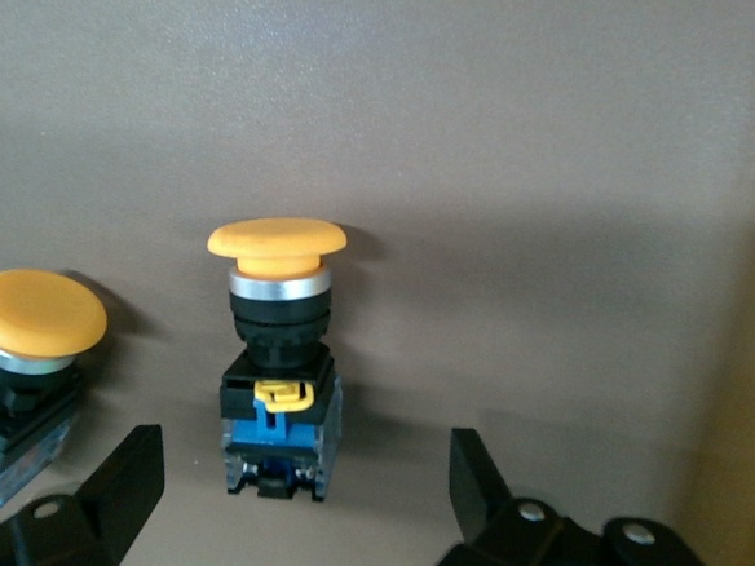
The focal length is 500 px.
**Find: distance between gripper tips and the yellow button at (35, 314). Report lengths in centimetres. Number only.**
9.4

